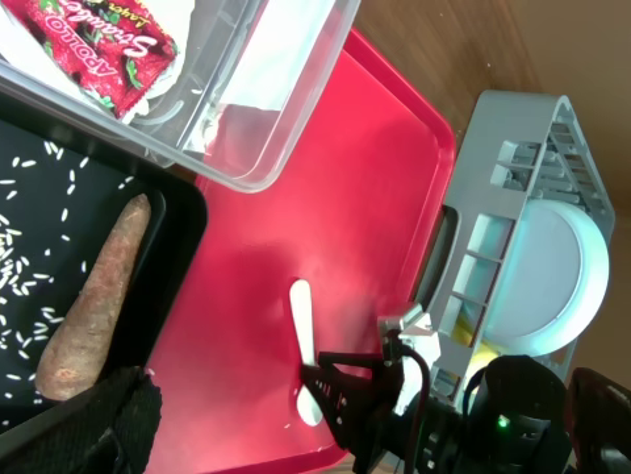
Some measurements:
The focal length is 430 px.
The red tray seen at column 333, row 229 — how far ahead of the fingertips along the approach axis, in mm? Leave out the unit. 296
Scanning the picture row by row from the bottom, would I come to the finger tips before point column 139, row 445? No
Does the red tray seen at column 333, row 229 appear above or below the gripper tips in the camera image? Above
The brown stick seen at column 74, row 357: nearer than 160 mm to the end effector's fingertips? No
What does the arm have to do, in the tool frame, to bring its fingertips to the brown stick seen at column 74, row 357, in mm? 161 to the left, 92 down, 112 forward
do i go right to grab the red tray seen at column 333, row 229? No
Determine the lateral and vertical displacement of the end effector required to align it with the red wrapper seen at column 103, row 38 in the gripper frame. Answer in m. 0.132 to the left, 0.069 up
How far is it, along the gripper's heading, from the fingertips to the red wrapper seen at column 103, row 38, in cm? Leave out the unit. 16.6
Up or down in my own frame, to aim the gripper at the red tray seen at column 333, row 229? down
